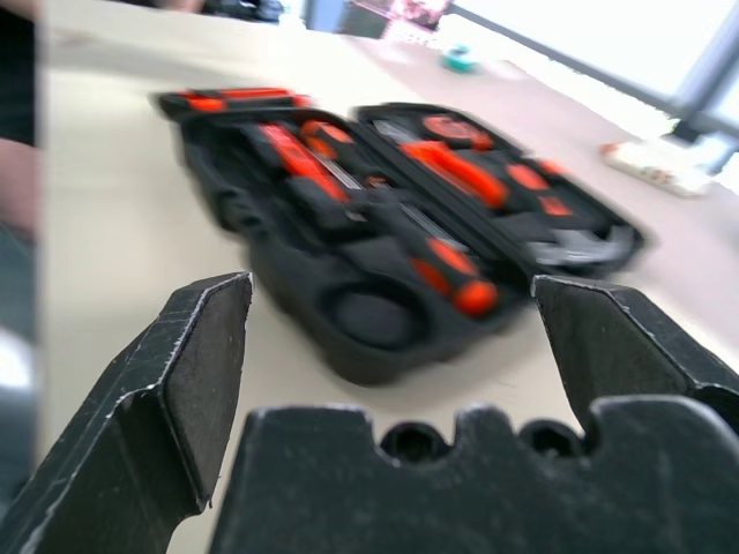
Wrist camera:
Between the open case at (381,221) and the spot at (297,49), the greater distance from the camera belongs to the spot at (297,49).
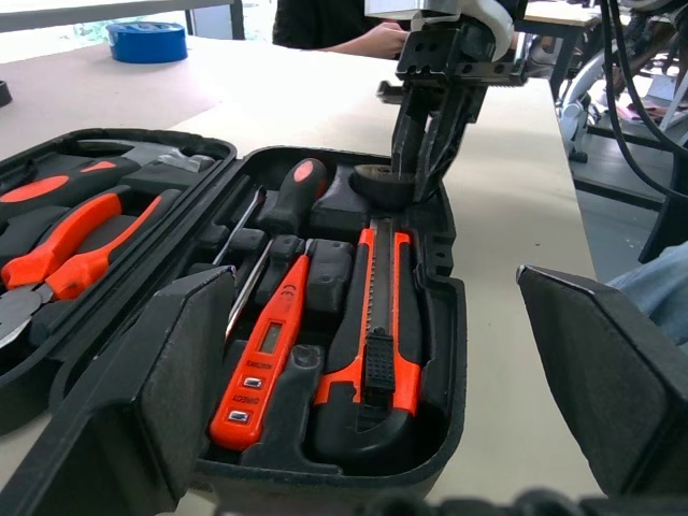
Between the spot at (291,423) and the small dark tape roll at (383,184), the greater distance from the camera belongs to the small dark tape roll at (383,184).
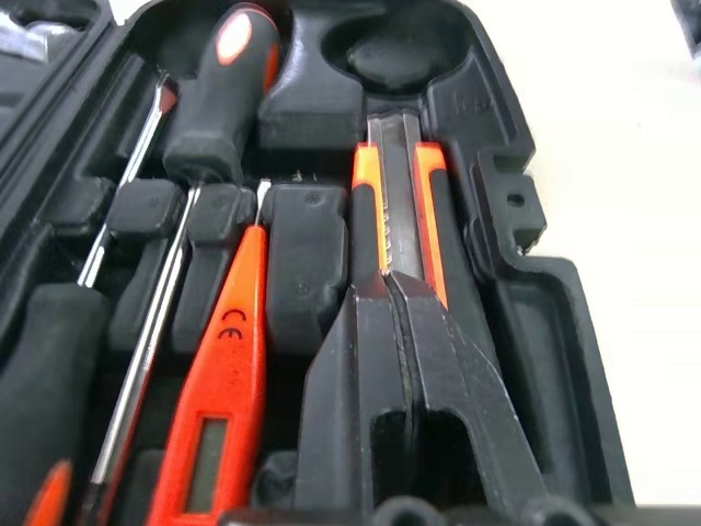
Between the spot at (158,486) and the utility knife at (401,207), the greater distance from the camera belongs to the utility knife at (401,207).
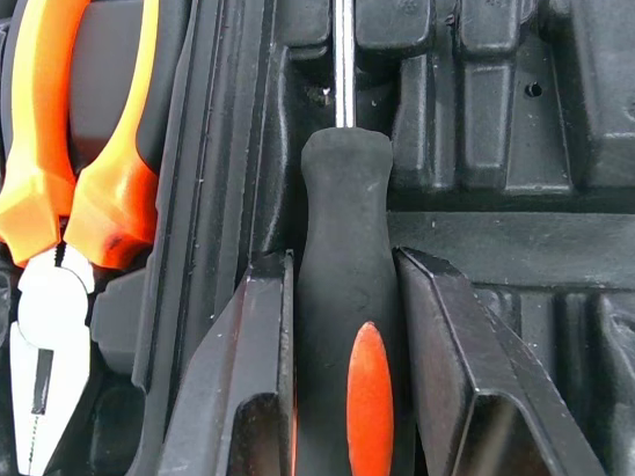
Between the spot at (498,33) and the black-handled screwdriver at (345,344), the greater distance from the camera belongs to the spot at (498,33).
